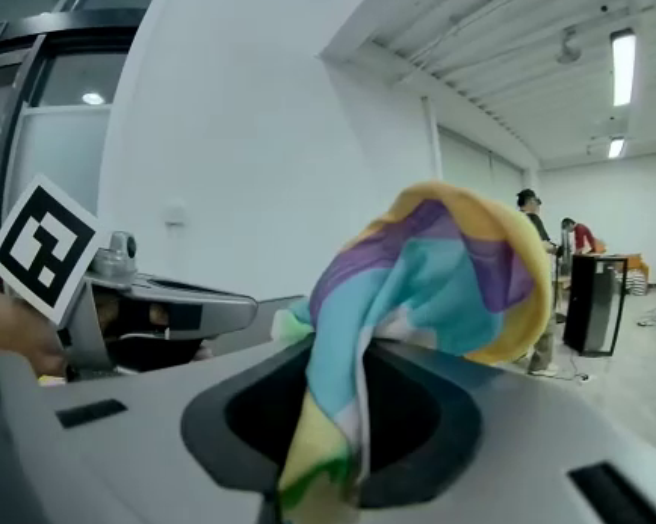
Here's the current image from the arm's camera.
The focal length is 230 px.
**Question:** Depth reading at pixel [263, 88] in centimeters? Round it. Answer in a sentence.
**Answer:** Pixel [263, 88] appears at a camera distance of 110 centimeters.

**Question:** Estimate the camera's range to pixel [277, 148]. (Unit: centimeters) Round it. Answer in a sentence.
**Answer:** The distance from the camera to pixel [277, 148] comes out to 119 centimeters.

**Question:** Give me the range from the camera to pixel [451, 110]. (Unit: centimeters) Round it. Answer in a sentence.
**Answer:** The depth at pixel [451, 110] is 196 centimeters.

